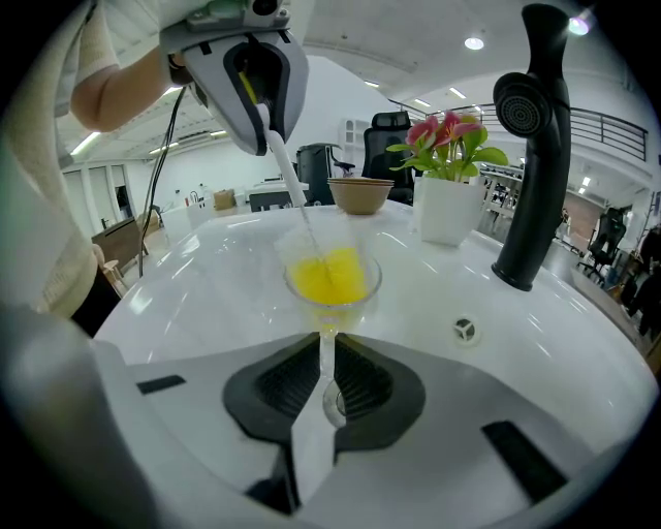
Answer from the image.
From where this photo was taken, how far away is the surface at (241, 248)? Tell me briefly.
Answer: Around 0.169 m.
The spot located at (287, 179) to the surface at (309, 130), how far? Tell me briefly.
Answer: About 3.450 m, straight-line.
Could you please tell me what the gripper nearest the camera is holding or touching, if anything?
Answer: It appears to be holding the clear cup with yellow contents by what looks like a pale handle.
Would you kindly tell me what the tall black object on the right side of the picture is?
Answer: A black faucet
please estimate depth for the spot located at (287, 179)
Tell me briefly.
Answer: Around 0.094 m.
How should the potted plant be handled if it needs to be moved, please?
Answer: Please lift it by its pot and keep it upright, taking care not to squeeze the flowers or leaves.
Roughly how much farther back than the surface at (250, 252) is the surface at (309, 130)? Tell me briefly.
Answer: by 2.338 m
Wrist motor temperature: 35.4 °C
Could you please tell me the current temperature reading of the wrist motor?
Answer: The wrist motor temperature reads 35.4 °C.
